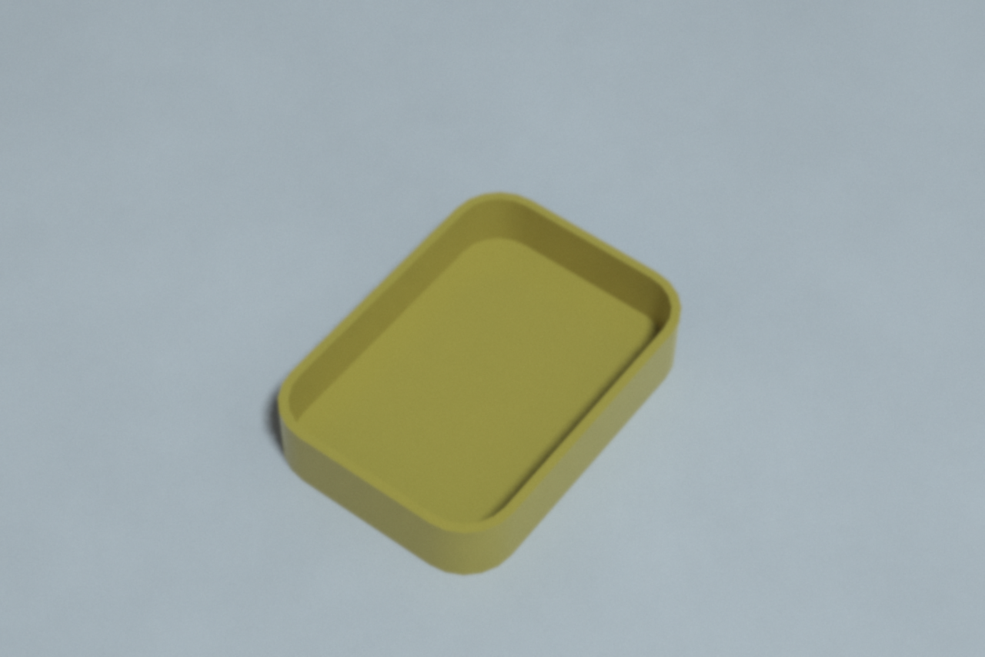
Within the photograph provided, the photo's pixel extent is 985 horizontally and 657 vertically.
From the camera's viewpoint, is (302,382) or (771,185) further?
(771,185)

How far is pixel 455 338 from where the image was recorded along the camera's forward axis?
51.2cm

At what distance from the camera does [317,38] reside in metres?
0.578

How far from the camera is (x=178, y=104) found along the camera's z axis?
56.2 cm

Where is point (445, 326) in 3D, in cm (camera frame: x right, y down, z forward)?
(-1.1, 0.0, 51.4)

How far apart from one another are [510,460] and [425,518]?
0.036 meters

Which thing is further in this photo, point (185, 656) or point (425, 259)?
point (425, 259)

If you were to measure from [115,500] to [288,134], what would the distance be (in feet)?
0.397

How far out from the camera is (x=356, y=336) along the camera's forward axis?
1.642 ft

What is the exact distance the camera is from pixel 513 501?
465 mm

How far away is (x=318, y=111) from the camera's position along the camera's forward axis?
561 mm

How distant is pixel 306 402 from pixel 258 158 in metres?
0.085

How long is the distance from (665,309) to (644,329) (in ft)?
0.033

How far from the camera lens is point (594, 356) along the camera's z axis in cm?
50.9

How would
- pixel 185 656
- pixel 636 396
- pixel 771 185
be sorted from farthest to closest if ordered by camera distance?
1. pixel 771 185
2. pixel 636 396
3. pixel 185 656

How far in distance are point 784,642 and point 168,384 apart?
0.524ft

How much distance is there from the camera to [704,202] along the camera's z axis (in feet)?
1.784

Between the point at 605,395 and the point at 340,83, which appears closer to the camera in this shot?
the point at 605,395

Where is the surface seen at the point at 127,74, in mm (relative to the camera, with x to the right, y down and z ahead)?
(-100, -69, 569)

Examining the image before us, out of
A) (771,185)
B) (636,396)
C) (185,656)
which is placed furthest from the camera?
(771,185)

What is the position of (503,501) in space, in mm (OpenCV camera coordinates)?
(3, 40, 483)

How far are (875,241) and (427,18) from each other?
142mm

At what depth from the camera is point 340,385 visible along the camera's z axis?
502mm
